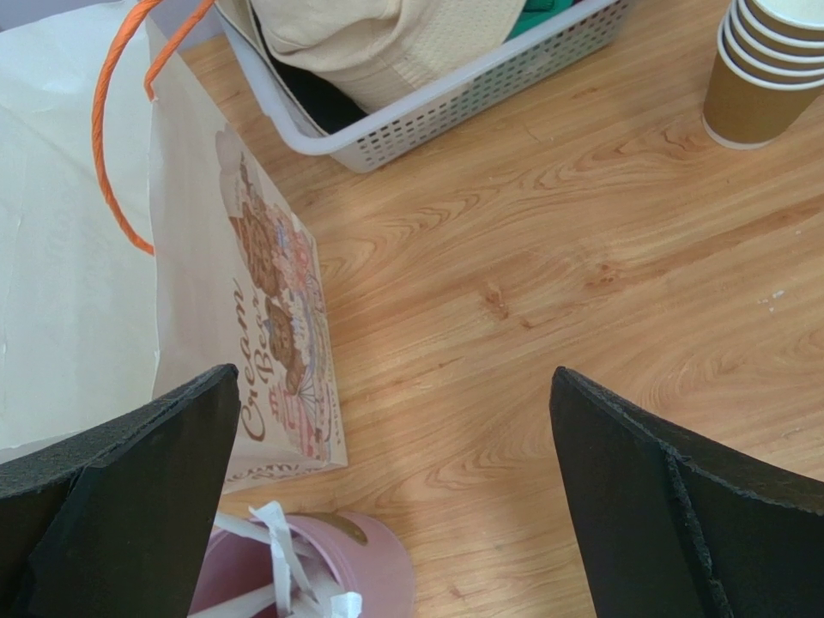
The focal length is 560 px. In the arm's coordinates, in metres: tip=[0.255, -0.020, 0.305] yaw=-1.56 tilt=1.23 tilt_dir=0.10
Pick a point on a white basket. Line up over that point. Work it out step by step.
White basket: pixel (577, 33)
Spot straight below the gripper: (485, 471)
Offset right in the image ≈ 0.094 m
Offset up in the image ≈ 0.336 m
Image right, in the arm's axes = (cos(yaw), sin(yaw)) = (cos(-1.56), sin(-1.56)) = (0.011, -1.000)
Image up, in the arm's axes = (-sin(yaw), cos(yaw)) = (1.000, 0.011)
Move = offset right * image right + offset up * image up = 0.094 * (0.011, -1.000) + 0.336 * (1.000, 0.011) = (0.337, -0.090) m
Goal = tip + move = (0.255, -0.020) + (0.337, -0.090) = (0.592, -0.110) m
Length of the move = sqrt(0.337^2 + (-0.090)^2) = 0.349 m
Lined up before moving (within 0.02 m)? 0.349 >= 0.02, so no
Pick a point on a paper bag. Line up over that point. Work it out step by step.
Paper bag: pixel (73, 323)
Spot straight below the gripper: (485, 471)
Offset right in the image ≈ -0.227 m
Offset up in the image ≈ 0.072 m
Image right, in the arm's axes = (cos(yaw), sin(yaw)) = (cos(-1.56), sin(-1.56)) = (0.011, -1.000)
Image up, in the arm's axes = (-sin(yaw), cos(yaw)) = (1.000, 0.011)
Move = offset right * image right + offset up * image up = -0.227 * (0.011, -1.000) + 0.072 * (1.000, 0.011) = (0.070, 0.228) m
Goal = tip + move = (0.255, -0.020) + (0.070, 0.228) = (0.325, 0.208) m
Length of the move = sqrt(0.070^2 + 0.228^2) = 0.239 m
Lined up before moving (within 0.02 m)? 0.239 >= 0.02, so no
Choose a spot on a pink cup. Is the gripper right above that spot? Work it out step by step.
Pink cup: pixel (363, 552)
Spot straight below the gripper: (485, 471)
Offset right in the image ≈ -0.068 m
Offset up in the image ≈ -0.054 m
Image right, in the arm's axes = (cos(yaw), sin(yaw)) = (cos(-1.56), sin(-1.56)) = (0.011, -1.000)
Image up, in the arm's axes = (-sin(yaw), cos(yaw)) = (1.000, 0.011)
Move = offset right * image right + offset up * image up = -0.068 * (0.011, -1.000) + (-0.054) * (1.000, 0.011) = (-0.055, 0.067) m
Goal = tip + move = (0.255, -0.020) + (-0.055, 0.067) = (0.200, 0.047) m
Length of the move = sqrt((-0.055)^2 + 0.067^2) = 0.087 m
Lined up (within 0.02 m)? 0.087 >= 0.02, so no
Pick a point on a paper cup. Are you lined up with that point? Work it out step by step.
Paper cup: pixel (755, 106)
Spot straight below the gripper: (485, 471)
Offset right in the image ≈ 0.209 m
Offset up in the image ≈ 0.248 m
Image right, in the arm's axes = (cos(yaw), sin(yaw)) = (cos(-1.56), sin(-1.56)) = (0.011, -1.000)
Image up, in the arm's axes = (-sin(yaw), cos(yaw)) = (1.000, 0.011)
Move = offset right * image right + offset up * image up = 0.209 * (0.011, -1.000) + 0.248 * (1.000, 0.011) = (0.250, -0.206) m
Goal = tip + move = (0.255, -0.020) + (0.250, -0.206) = (0.505, -0.226) m
Length of the move = sqrt(0.250^2 + (-0.206)^2) = 0.324 m
Lined up (within 0.02 m)? 0.324 >= 0.02, so no
